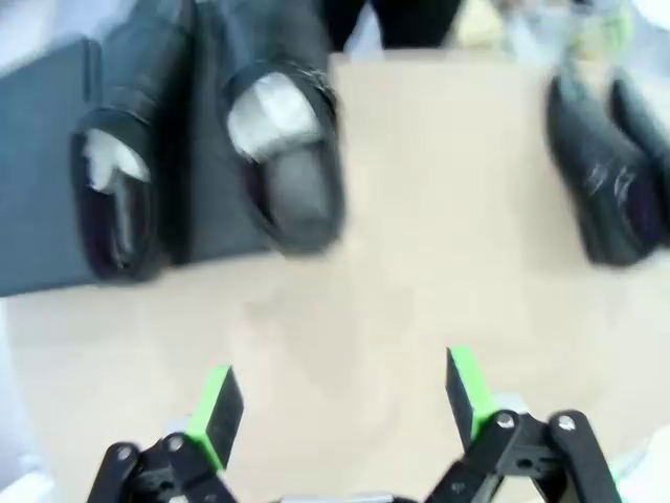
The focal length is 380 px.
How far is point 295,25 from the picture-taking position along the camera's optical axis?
0.24m

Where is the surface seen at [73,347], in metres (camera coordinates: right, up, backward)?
(-0.314, -0.106, -0.368)

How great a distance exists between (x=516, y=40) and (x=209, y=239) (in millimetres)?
1541

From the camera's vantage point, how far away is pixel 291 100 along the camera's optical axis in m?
0.21

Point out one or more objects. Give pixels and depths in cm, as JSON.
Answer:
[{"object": "stand", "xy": [42, 210], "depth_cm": 29.2}]

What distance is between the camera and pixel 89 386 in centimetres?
36.8

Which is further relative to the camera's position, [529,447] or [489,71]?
[489,71]

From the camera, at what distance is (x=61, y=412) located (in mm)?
364

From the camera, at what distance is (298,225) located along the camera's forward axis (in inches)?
9.04

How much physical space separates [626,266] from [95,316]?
614 millimetres

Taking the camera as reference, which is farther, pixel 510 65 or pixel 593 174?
pixel 510 65

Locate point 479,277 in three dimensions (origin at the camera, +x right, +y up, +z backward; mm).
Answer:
(155, -21, -394)

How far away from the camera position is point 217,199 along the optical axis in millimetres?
313

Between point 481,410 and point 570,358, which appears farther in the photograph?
point 570,358

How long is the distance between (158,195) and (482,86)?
378mm

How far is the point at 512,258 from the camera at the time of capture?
0.40m

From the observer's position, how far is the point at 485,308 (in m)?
0.39

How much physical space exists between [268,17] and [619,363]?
559 mm
